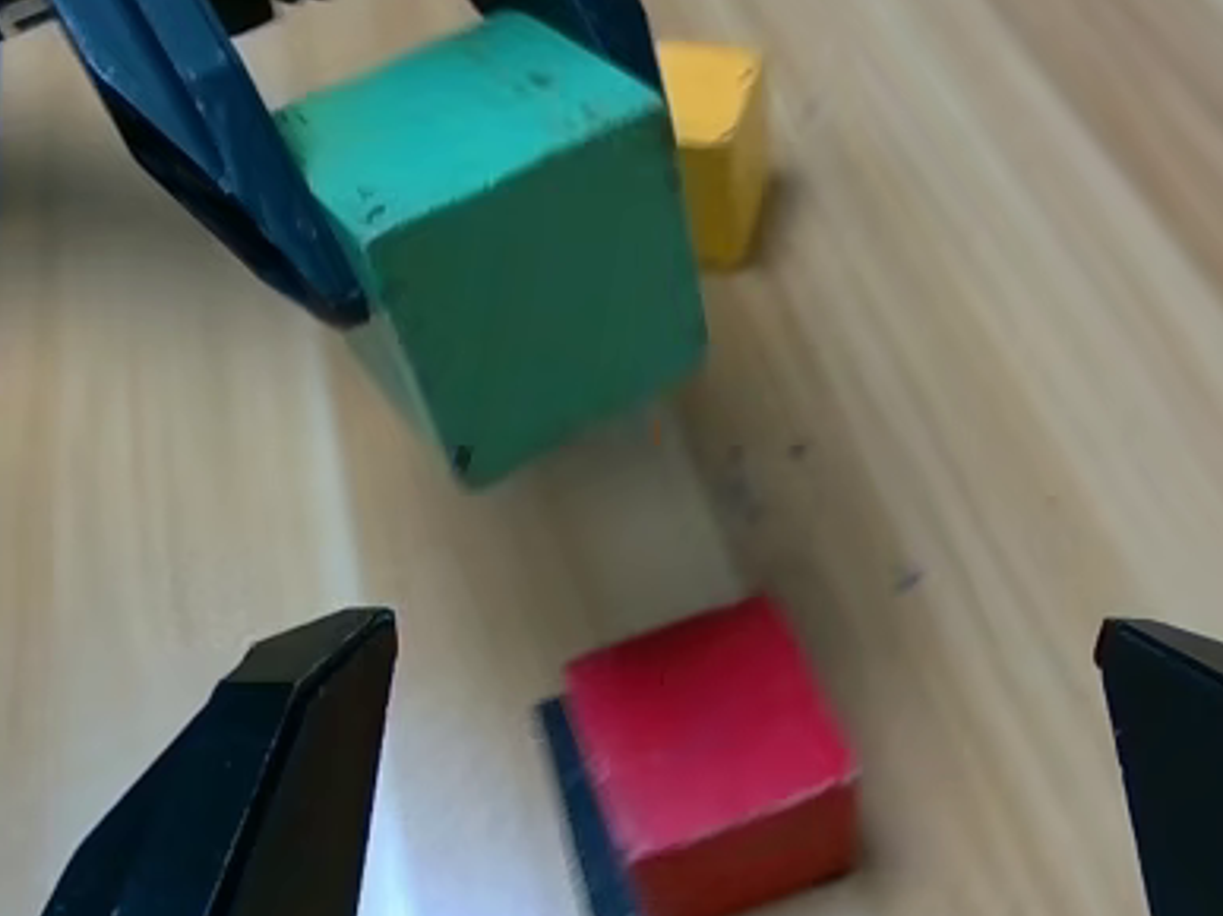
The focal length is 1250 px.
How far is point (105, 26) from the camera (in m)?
0.153
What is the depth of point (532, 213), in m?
0.149
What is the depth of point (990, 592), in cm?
26.4
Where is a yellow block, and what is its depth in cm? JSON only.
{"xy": [715, 140], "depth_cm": 29.8}
